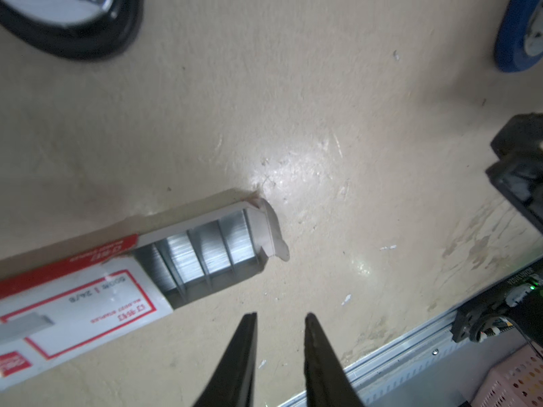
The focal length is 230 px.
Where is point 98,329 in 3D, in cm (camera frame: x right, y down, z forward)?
(-7.3, 5.0, 10.1)

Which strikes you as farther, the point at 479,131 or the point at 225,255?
the point at 479,131

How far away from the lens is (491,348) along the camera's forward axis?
415mm

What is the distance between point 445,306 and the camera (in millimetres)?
255

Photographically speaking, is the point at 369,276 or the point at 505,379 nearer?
the point at 369,276

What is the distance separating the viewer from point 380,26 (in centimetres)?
9.1

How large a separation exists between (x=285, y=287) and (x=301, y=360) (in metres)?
0.094

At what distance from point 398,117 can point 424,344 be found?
297 millimetres

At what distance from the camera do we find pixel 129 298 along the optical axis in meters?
0.100

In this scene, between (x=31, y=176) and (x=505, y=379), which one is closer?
(x=31, y=176)

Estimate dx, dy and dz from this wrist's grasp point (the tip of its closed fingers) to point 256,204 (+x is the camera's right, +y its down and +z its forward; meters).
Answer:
(-0.009, -0.048, 0.014)

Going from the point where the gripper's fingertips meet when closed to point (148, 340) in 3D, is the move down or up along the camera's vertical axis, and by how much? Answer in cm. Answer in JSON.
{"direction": "down", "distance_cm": 2.3}

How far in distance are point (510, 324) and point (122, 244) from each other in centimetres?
46.6

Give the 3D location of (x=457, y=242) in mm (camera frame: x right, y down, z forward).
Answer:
(164, 32, 196)

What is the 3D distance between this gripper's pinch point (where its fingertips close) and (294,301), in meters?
0.065

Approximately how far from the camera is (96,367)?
128 millimetres

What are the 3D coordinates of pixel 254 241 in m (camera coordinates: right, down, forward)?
(-0.009, 0.019, 0.120)

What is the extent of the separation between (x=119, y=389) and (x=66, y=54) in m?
0.166

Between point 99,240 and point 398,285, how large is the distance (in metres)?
0.212

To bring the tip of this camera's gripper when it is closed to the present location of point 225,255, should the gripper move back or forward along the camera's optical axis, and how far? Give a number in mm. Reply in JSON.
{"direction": "forward", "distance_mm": 21}

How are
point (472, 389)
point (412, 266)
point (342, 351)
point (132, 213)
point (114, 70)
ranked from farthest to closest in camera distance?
point (472, 389) > point (342, 351) > point (412, 266) > point (132, 213) > point (114, 70)

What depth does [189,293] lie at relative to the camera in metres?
0.113

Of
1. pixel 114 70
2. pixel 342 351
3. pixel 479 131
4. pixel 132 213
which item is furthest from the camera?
pixel 342 351

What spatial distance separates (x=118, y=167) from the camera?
0.085 metres

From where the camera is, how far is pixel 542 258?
0.292 m

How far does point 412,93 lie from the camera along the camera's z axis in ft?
0.362

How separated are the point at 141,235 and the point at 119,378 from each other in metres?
0.096
